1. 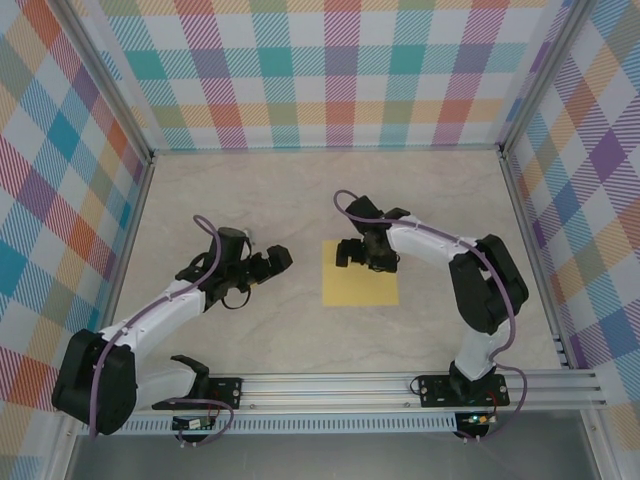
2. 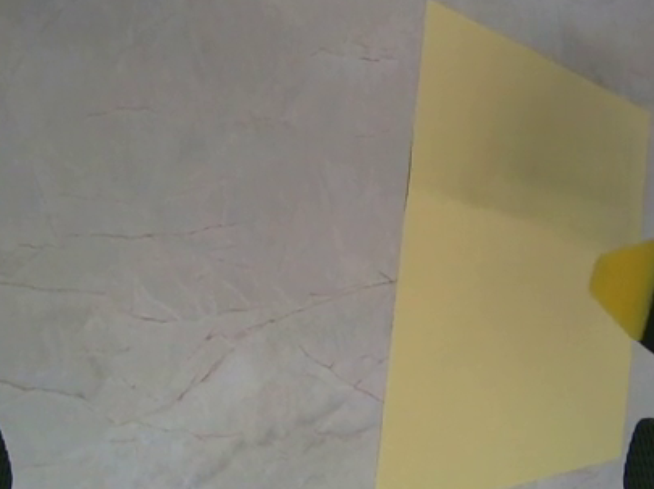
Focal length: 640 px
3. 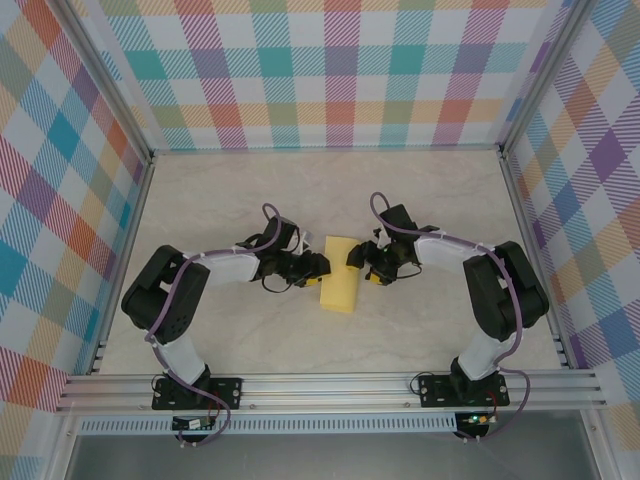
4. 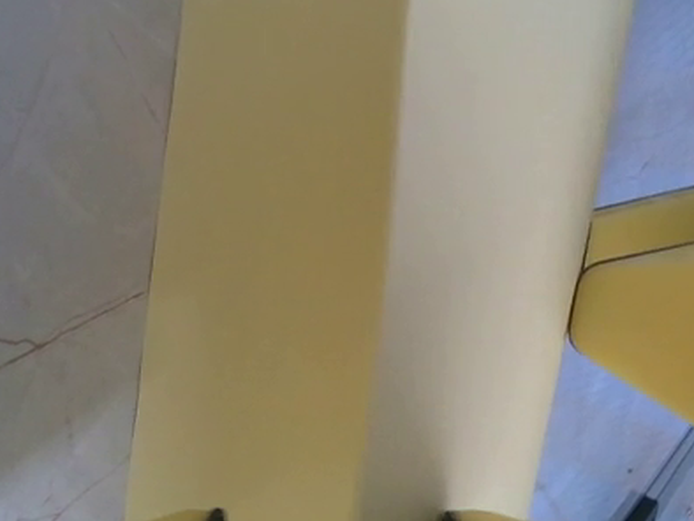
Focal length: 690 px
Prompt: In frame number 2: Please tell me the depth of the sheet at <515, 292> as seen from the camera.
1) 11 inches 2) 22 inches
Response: 1)

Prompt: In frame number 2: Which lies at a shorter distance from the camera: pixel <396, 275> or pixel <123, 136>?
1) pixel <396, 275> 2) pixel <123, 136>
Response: 2)

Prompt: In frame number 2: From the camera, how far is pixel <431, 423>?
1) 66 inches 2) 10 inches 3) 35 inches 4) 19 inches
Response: 2)

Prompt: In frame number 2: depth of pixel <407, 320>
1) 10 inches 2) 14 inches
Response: 1)

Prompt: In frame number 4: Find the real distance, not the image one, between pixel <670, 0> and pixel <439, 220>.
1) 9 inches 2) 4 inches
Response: 1)

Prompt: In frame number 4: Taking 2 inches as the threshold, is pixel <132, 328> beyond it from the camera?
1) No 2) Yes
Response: 2)

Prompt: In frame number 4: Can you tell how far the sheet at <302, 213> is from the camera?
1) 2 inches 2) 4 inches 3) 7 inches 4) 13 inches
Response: 2)

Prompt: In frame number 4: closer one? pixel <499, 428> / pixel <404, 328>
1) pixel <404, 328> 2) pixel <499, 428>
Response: 1)

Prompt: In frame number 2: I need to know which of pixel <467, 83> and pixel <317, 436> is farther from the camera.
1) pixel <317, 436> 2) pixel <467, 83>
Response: 2)

